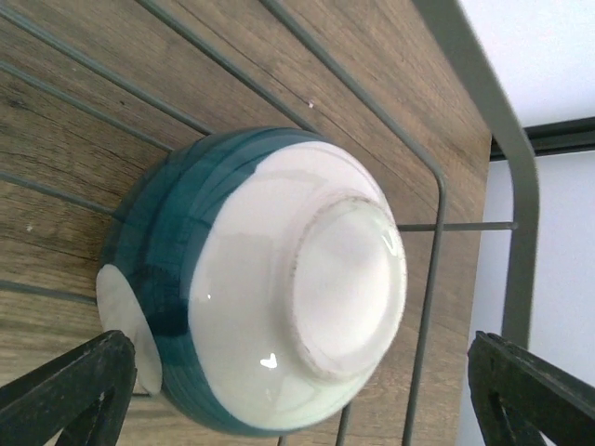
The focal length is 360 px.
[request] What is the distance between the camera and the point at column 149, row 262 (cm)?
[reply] 9.4 centimetres from the camera.
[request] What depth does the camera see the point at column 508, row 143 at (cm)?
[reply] That's 14.0 centimetres.
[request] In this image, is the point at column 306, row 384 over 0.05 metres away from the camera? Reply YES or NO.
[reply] YES.
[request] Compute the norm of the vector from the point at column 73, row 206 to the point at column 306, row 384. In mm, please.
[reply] Just about 104 millimetres.
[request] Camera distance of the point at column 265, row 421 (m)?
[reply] Around 0.100 metres.
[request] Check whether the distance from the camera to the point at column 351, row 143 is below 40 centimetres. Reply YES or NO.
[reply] YES.
